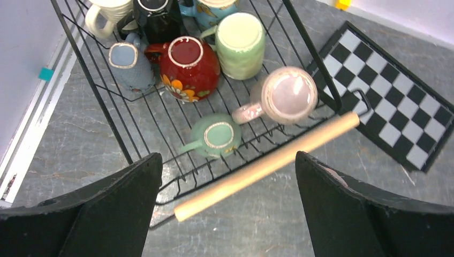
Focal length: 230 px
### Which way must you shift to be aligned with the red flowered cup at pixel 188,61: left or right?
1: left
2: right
1: left

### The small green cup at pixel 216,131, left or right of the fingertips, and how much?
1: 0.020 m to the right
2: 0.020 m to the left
2: 0.020 m to the left

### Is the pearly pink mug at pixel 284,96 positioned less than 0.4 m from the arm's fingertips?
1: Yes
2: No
1: Yes

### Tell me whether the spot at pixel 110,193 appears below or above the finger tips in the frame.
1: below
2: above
1: below

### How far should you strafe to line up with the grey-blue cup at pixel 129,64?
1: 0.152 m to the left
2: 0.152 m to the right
1: 0.152 m to the left

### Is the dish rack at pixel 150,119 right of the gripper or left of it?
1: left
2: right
1: left

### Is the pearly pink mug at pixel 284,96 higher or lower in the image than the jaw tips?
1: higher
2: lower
1: higher

